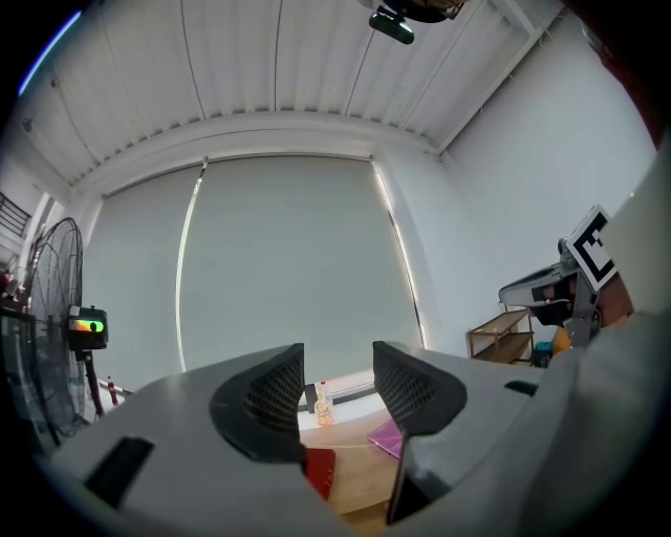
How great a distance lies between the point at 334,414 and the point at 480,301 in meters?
1.520

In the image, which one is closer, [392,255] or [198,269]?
[198,269]

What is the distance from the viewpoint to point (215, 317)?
85.3 cm

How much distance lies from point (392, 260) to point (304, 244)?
720 millimetres

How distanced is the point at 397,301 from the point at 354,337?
43.8 cm

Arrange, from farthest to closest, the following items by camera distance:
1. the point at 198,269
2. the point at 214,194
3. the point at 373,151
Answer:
1. the point at 373,151
2. the point at 214,194
3. the point at 198,269

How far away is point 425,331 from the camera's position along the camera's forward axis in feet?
3.783

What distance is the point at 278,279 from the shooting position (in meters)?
1.019

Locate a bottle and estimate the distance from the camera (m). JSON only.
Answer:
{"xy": [322, 404], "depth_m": 0.770}

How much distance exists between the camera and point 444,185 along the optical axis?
1535mm

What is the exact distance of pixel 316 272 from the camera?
1094 mm

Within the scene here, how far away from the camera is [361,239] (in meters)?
1.258

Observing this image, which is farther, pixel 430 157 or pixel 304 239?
pixel 430 157

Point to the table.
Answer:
[354,480]

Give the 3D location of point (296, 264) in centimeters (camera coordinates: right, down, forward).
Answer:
(-29.7, -2.6, 107.6)

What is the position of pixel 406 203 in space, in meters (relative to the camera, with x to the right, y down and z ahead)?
(0.580, -0.558, 1.253)

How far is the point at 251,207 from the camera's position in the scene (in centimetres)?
112.0

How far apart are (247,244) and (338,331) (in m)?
0.877

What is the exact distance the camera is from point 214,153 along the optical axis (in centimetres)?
111.9
